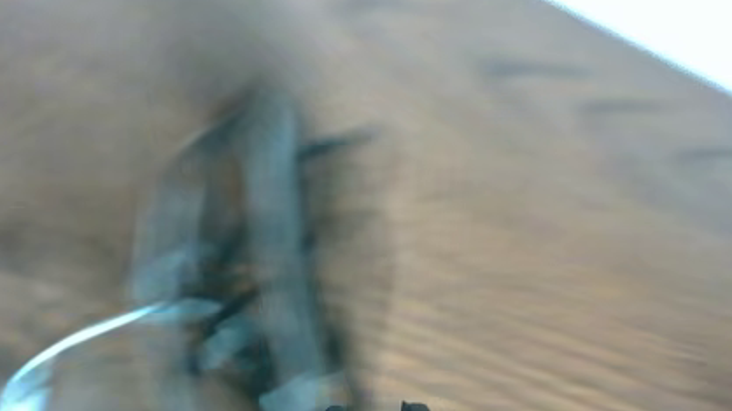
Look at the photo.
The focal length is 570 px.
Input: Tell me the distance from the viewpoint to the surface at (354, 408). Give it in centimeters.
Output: That's 29.2 centimeters.
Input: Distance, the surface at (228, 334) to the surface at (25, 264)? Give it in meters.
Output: That's roughly 0.095 meters.
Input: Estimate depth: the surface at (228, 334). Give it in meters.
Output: Depth: 0.277 meters.
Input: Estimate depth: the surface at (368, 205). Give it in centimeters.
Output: 33.0 centimeters.
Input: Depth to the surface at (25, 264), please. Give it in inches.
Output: 9.9 inches from the camera.
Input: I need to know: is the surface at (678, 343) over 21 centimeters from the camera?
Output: Yes.
